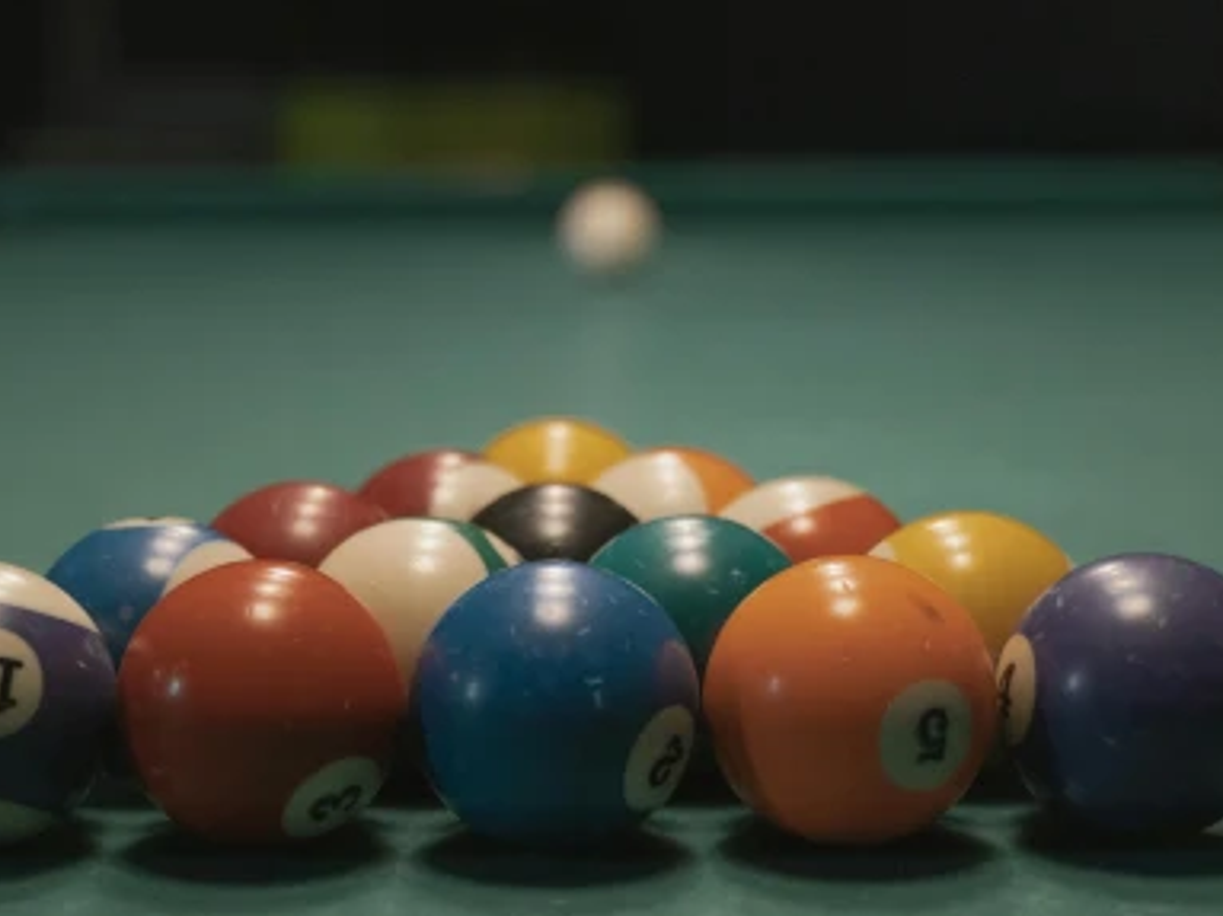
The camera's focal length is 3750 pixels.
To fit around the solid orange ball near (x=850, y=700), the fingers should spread 2.3 inches.
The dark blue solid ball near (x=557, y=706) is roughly 2.2 inches across.
